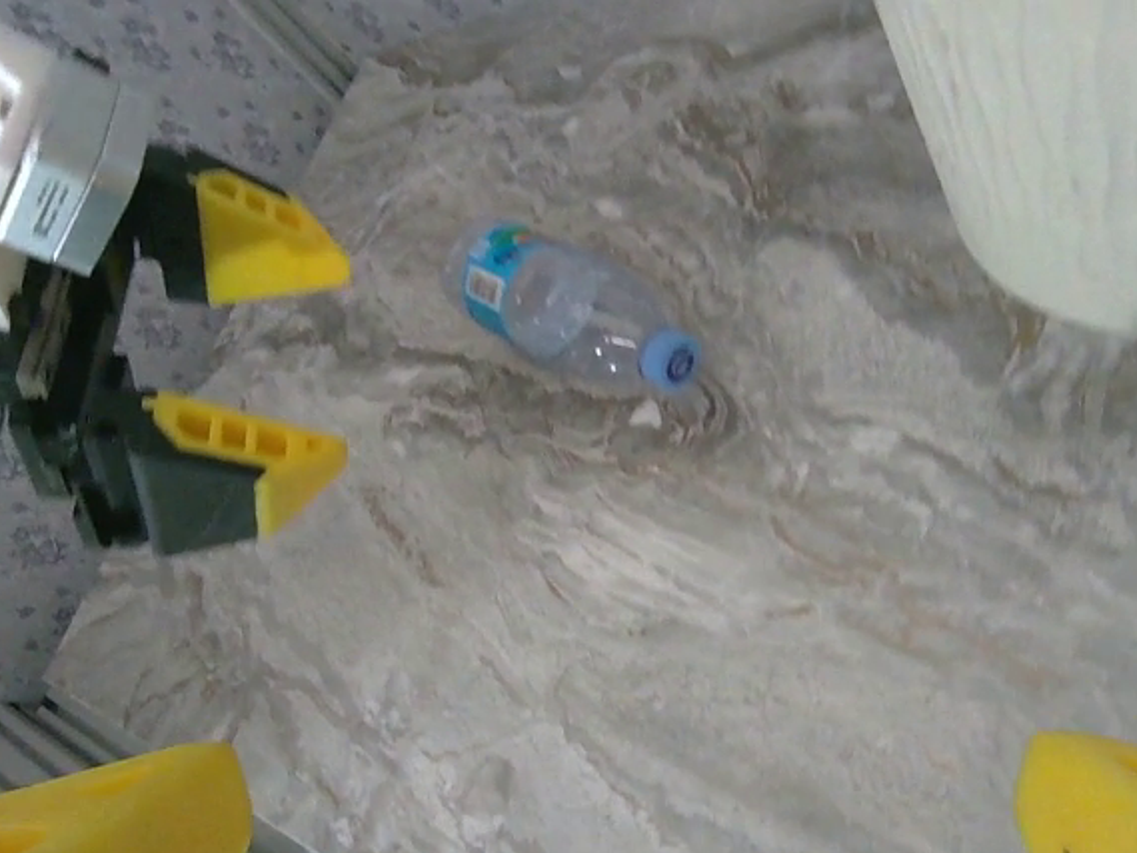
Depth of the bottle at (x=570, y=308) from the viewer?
Roughly 44.1 centimetres
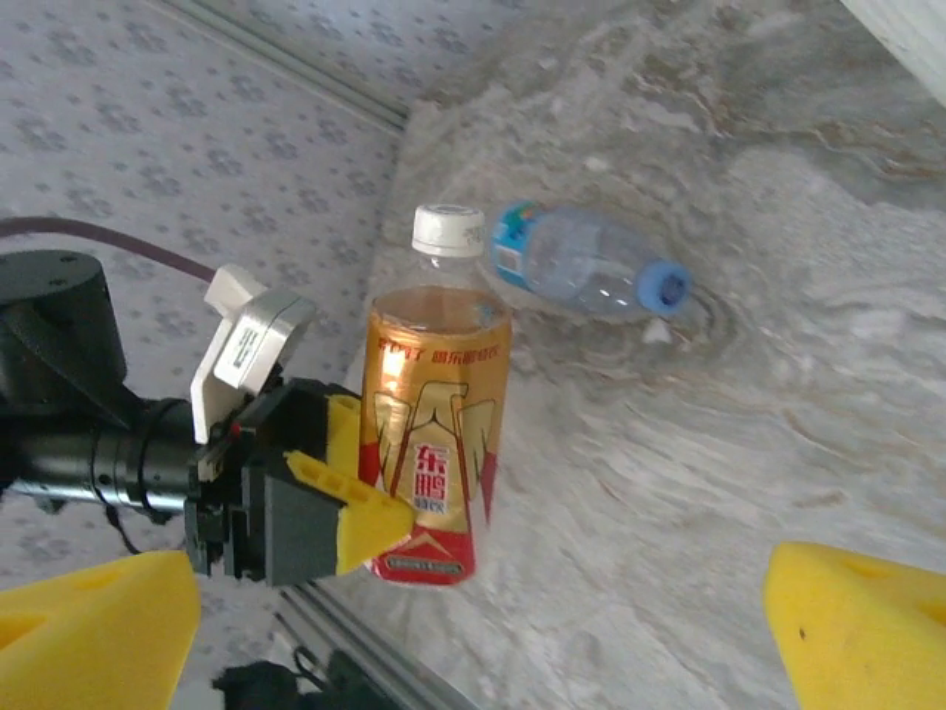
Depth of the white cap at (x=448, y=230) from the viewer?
Roughly 23.9 centimetres
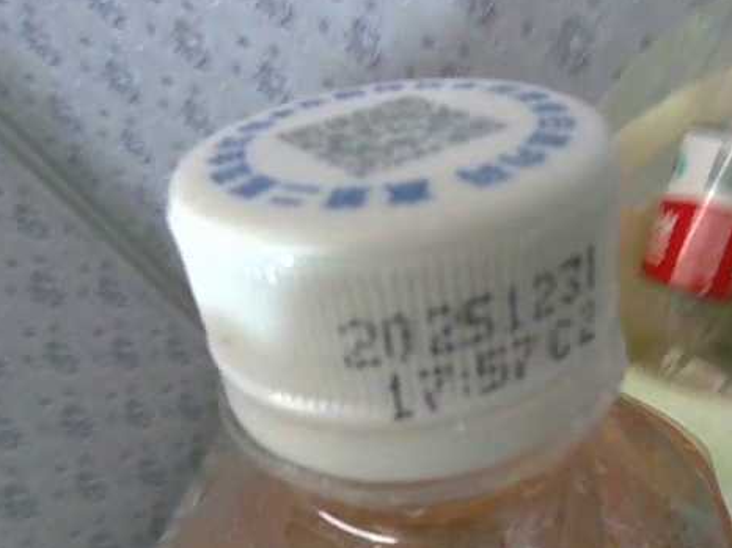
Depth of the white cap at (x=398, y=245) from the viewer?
Roughly 5.3 centimetres
